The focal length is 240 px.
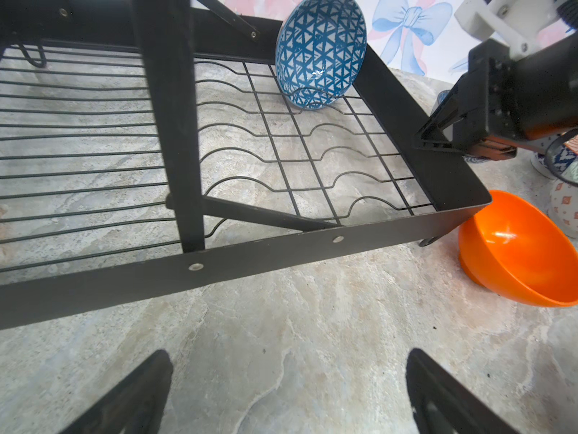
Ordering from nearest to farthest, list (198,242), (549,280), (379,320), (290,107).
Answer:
1. (198,242)
2. (379,320)
3. (549,280)
4. (290,107)

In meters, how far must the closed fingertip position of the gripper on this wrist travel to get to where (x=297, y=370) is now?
0.10

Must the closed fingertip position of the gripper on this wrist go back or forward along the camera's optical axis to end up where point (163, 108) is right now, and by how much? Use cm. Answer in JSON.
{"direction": "back", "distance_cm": 1.8}

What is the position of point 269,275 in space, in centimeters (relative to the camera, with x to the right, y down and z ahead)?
(-1.7, 4.8, 20.9)

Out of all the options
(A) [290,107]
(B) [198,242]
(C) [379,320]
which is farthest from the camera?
(A) [290,107]

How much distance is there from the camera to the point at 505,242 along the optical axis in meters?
0.28

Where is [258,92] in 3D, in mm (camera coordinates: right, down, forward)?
(-41, -155, 328)

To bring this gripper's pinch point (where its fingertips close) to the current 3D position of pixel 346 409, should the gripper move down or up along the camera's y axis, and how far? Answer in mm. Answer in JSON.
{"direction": "down", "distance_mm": 76}

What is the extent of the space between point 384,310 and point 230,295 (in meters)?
0.14

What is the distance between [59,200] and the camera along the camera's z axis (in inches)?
7.77

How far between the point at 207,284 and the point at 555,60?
278mm

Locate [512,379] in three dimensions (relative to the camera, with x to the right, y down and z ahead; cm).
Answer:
(19.9, 13.5, 21.2)

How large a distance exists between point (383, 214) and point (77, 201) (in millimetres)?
292

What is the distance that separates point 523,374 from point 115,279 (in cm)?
33.8

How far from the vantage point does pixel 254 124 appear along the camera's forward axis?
0.969 ft

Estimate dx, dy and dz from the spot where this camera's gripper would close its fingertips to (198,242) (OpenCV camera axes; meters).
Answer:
(-0.051, -0.040, 0.045)

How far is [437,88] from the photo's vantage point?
0.50 metres

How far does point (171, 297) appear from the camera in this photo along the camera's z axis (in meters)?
0.18

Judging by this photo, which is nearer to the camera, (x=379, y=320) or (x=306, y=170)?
(x=379, y=320)

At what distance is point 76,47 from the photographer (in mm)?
280

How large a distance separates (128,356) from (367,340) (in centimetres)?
17.7

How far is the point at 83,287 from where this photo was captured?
0.436ft

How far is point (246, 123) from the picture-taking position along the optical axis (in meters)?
0.29

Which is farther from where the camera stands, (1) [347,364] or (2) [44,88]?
(2) [44,88]

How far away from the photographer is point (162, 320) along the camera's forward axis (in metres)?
0.17

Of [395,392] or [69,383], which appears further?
[395,392]

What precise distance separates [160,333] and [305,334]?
0.11 meters
